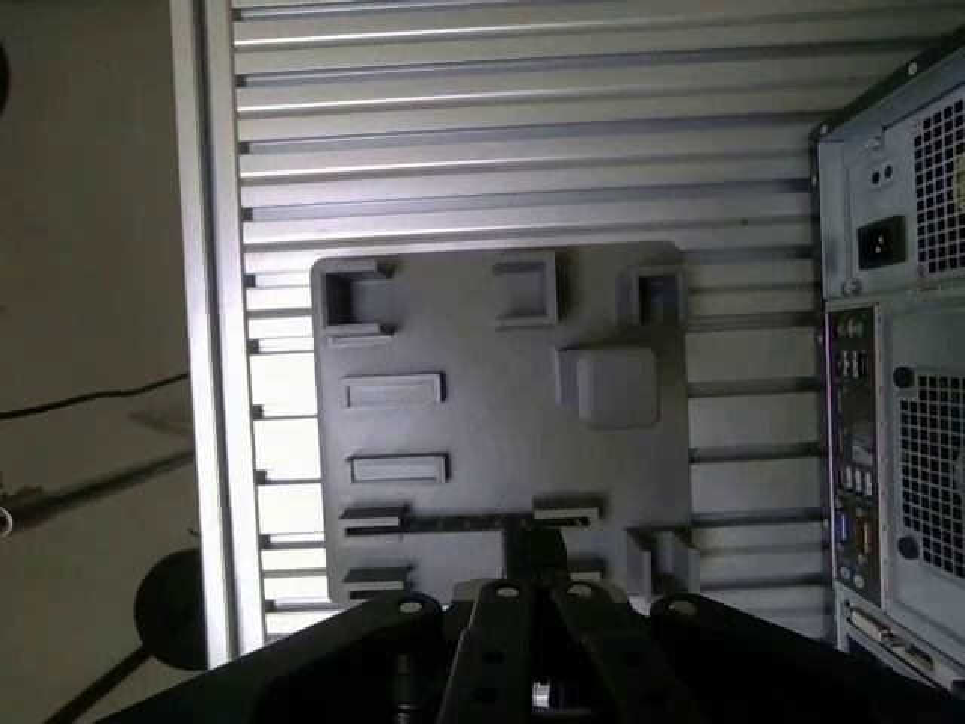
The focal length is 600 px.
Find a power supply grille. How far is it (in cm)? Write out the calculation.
Location: (932, 411)
Edges: (931, 376), (931, 564)
Size in the image = 564 − 376 = 188 px
Real size ≈ 8.5 cm
Distance from the camera = focal length × real size ÷ size in the image = 600 × 8.5 ÷ 188 = 27.1 cm
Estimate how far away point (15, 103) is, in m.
1.159
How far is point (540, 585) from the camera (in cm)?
12.3
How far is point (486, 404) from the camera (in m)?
0.349
